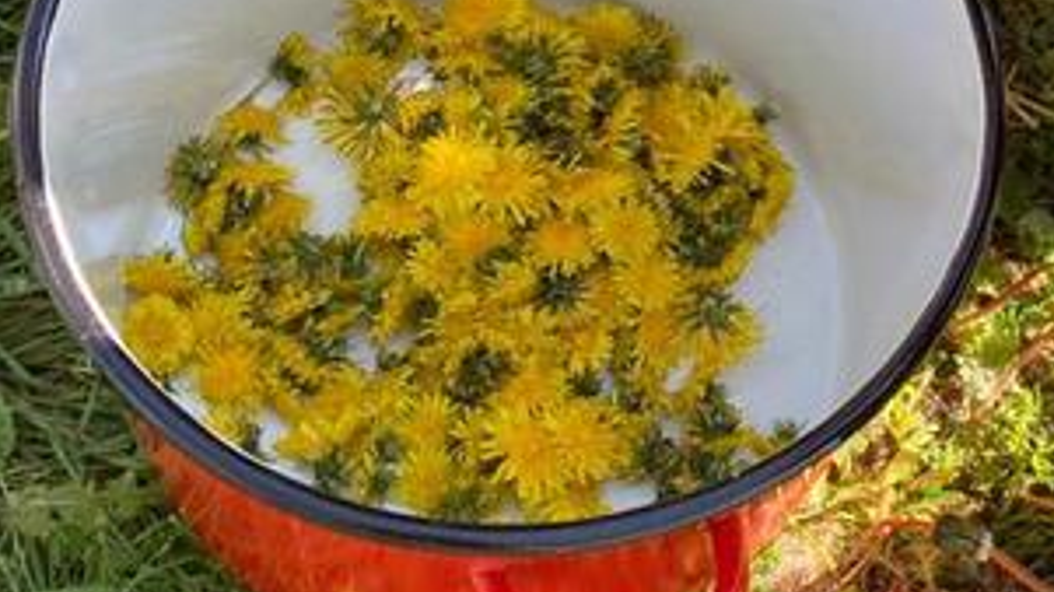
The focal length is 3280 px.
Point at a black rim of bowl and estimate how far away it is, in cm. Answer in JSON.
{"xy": [390, 520], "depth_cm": 106.5}
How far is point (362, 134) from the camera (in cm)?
134.6
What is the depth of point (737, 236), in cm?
136.3
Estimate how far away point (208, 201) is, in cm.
132.2
